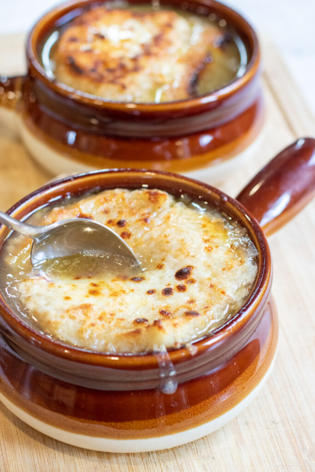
Distance of the golden brown crust at (154, 291) from the lens?
Answer: In camera coordinates, the golden brown crust at (154, 291) has a depth of 36.4 centimeters.
Pixel (169, 120) or pixel (153, 334), farther from camera?
Answer: Of pixel (169, 120) and pixel (153, 334), the more remote from the camera is pixel (169, 120).
Depth of pixel (138, 226) from the viewer?
Answer: The estimated depth of pixel (138, 226) from the camera is 39.7 centimeters.
the depth at pixel (124, 326)?
Answer: In this image, the depth of pixel (124, 326) is roughly 34.5 centimeters.
